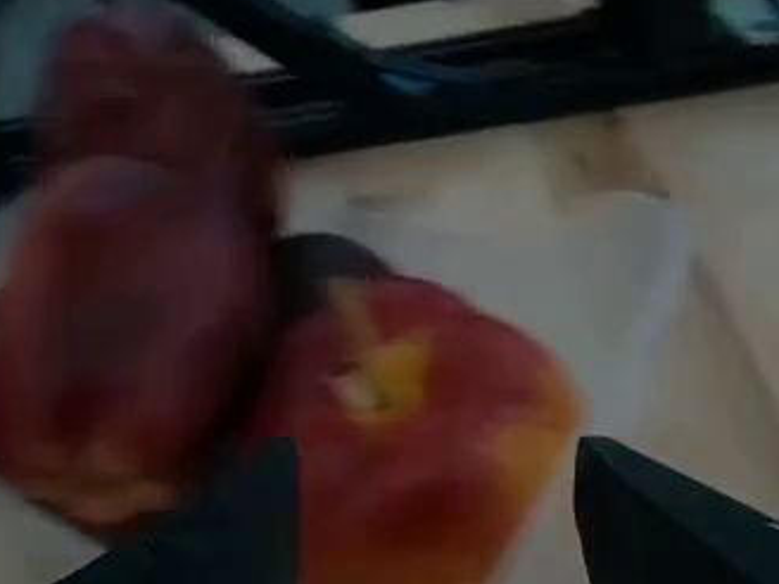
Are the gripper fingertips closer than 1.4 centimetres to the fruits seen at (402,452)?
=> no
